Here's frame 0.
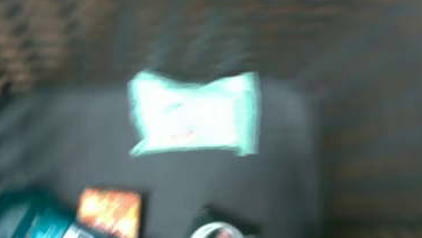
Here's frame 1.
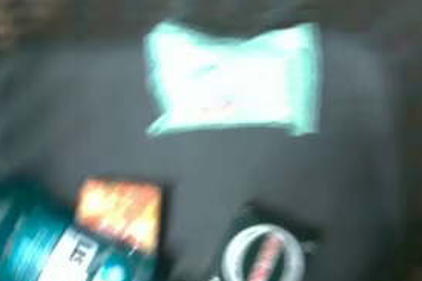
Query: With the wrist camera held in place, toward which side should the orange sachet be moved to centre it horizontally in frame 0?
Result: Right
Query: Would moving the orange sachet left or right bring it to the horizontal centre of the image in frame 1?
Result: Right
